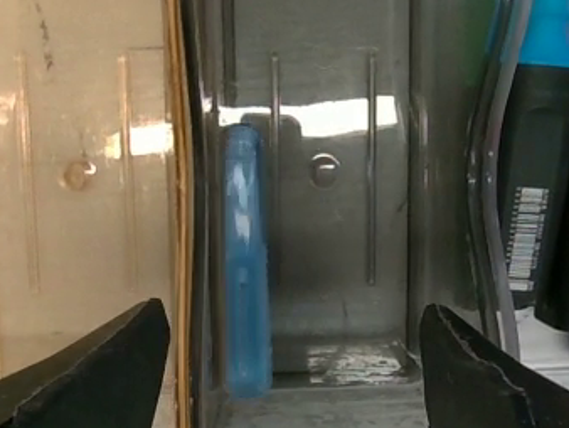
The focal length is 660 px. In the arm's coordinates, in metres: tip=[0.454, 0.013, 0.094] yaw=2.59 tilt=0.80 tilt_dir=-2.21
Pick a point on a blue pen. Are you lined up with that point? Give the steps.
Blue pen: at (243, 203)
Going straight down, the gripper lands at: (283, 273)
Gap right in the image ≈ -0.013 m
Gap up in the image ≈ 0.025 m
Image right, in the arm's axes = (cos(yaw), sin(yaw)) = (cos(2.59), sin(2.59)) = (-0.852, 0.524)
Image up, in the arm's axes = (-sin(yaw), cos(yaw)) = (-0.524, -0.852)
Move = gap right × image right + gap up × image up = -0.013 × (-0.852, 0.524) + 0.025 × (-0.524, -0.852) = (-0.002, -0.028) m
Target = tip + move = (0.454, 0.013) + (-0.002, -0.028) = (0.452, -0.015) m
Distance to move = √((-0.002)² + (-0.028)²) = 0.028 m
Lined up (within 0.02 m)? 0.028 ≥ 0.02, so no
